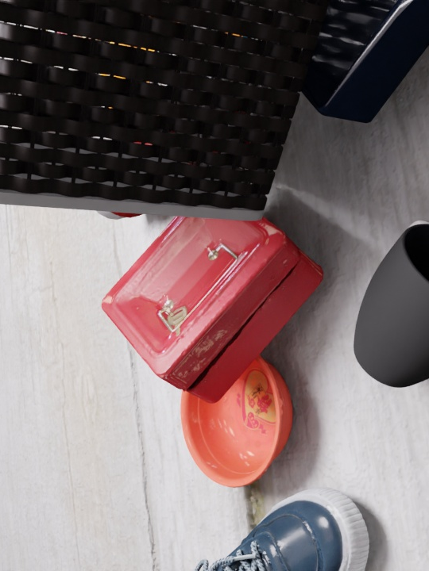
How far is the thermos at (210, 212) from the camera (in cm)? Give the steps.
Opposite edges: (134, 144), (261, 211)
Real size across the view ≈ 14.4 cm
Size in pixels = √((261 - 134)² + (211 - 144)²) = 144 px
Focal length ≈ 730 px
Distance = focal length · real size / size in pixels = 730 · 14.4 / 144 = 73.0 cm
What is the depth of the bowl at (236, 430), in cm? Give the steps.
Opposite edges: (186, 447), (291, 399)
Real size across the view ≈ 10.4 cm
Size in pixels = √((291 - 186)² + (447 - 399)²) = 115 px
Distance = focal length · real size / size in pixels = 730 · 10.4 / 115 = 66.0 cm
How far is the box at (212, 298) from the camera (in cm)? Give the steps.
Opposite edges: (282, 230), (155, 374)
Real size across the view ≈ 16.6 cm
Size in pixels = √((282 - 155)² + (374 - 230)²) = 192 px
Distance = focal length · real size / size in pixels = 730 · 16.6 / 192 = 63.1 cm
